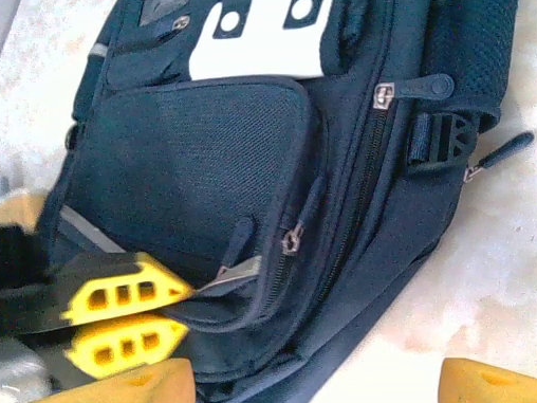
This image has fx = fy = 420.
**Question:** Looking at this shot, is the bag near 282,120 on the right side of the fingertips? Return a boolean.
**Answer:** False

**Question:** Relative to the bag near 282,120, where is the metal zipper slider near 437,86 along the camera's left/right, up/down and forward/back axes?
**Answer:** Right by 7.9 cm, up by 1.1 cm and back by 2.4 cm

